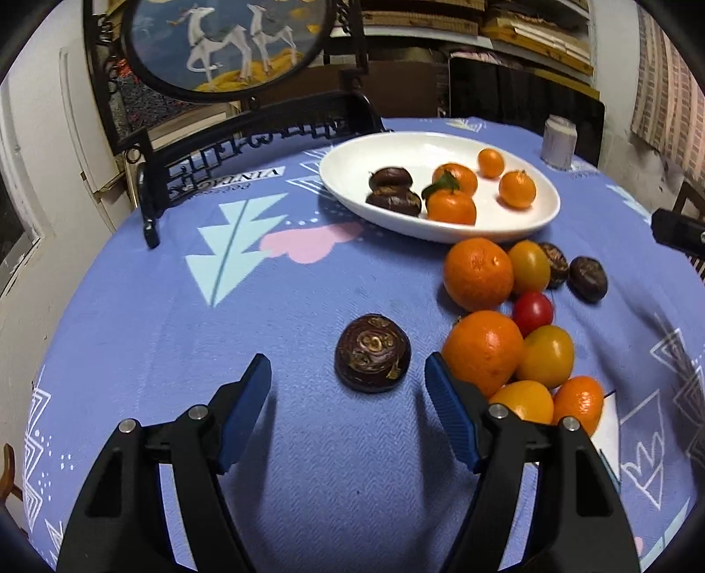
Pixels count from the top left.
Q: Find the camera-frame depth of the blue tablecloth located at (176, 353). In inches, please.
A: Depth: 6.1 in.
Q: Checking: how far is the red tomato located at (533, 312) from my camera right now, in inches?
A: 5.3 in, roughly.
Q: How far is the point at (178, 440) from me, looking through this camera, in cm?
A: Close to 5.7 cm.
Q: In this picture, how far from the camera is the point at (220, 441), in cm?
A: Looks like 6.3 cm.
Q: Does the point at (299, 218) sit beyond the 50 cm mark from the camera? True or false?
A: False.
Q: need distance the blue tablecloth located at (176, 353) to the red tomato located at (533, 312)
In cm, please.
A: roughly 23.1 cm
